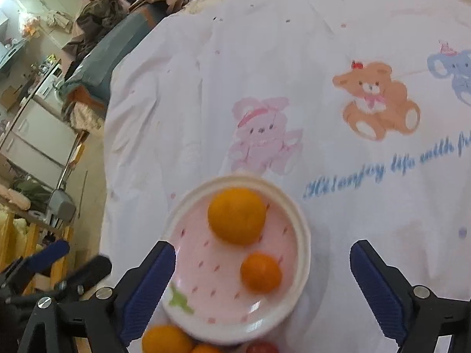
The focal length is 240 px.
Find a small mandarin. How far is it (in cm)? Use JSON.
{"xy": [261, 272], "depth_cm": 21.9}
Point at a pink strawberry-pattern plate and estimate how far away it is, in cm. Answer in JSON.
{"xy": [302, 254], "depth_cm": 22.3}
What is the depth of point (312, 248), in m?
0.233
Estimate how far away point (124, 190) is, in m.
0.359
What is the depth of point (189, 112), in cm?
40.9
